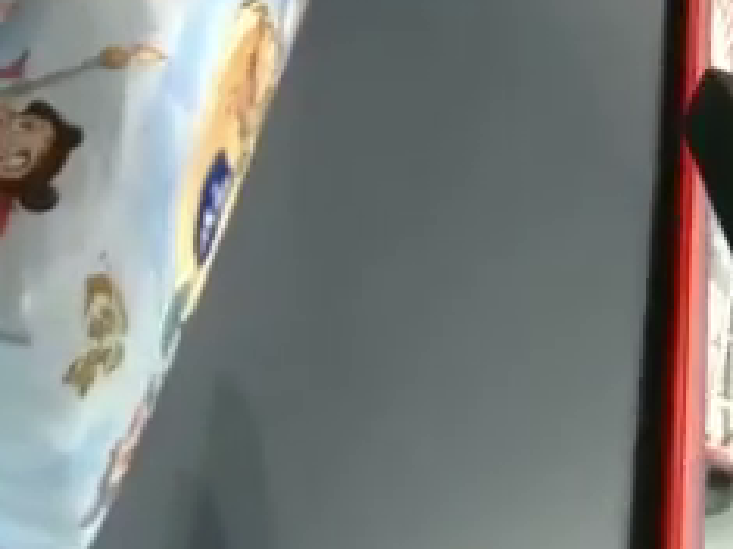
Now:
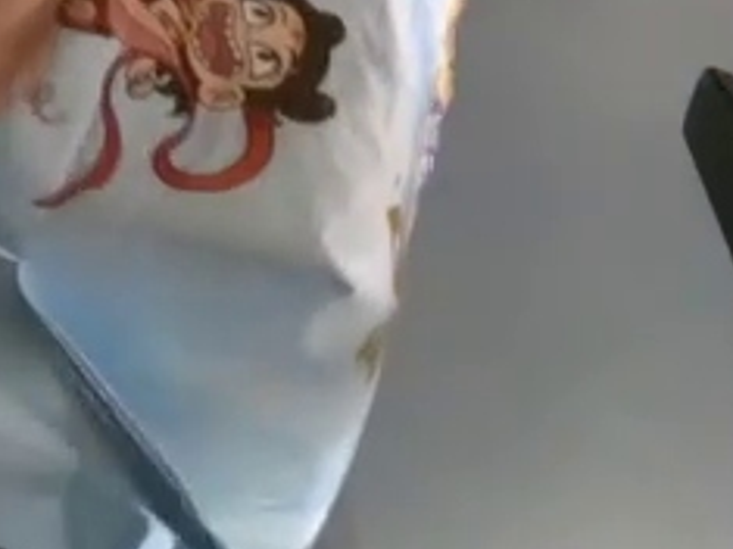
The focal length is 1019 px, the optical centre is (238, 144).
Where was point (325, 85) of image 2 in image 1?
[56, 180]
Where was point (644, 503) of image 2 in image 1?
[426, 505]
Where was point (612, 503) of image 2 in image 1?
[399, 504]
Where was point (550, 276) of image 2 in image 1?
[381, 307]
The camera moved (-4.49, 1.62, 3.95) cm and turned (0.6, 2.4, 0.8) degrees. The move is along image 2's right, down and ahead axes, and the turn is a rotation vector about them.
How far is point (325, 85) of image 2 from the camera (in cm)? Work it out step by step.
In image 1: (56, 180)
Lens distortion: small
Corrected for the turn = (56, 180) rotated by (-0.6, -2.4, -0.8) degrees = (12, 194)
Parallax in x = 12 − 325 = -313 px
Pixels from centre = 12 − 238 = -226 px
Depth = (focal length × move right − pixels from centre × move ahead) ÷ parallax = (1019 × (-4.49) − (-226) × 3.95) ÷ (-313) = (-4575.31 − (-892.7)) ÷ (-313) = -3682.61 ÷ (-313) = 11.8 cm
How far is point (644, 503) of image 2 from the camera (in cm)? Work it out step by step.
In image 1: (426, 505)
Lens distortion: small
Corrected for the turn = (426, 505) rotated by (-0.6, -2.4, -0.8) degrees = (388, 512)
Parallax in x = 388 − 644 = -256 px
Pixels from centre = 388 − 238 = 150 px
Depth = (focal length × move right − pixels from centre × move ahead) ÷ parallax = (1019 × (-4.49) − 150 × 3.95) ÷ (-256) = (-4575.31 − 592.5) ÷ (-256) = -5167.81 ÷ (-256) = 20.2 cm
